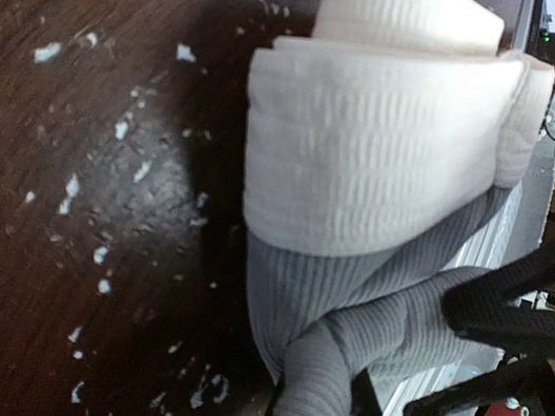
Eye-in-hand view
How far away from the fingertips is the grey cloth seen at (x=331, y=317) (mm)? Tell me briefly.
Around 26 millimeters to the grey cloth seen at (x=331, y=317).
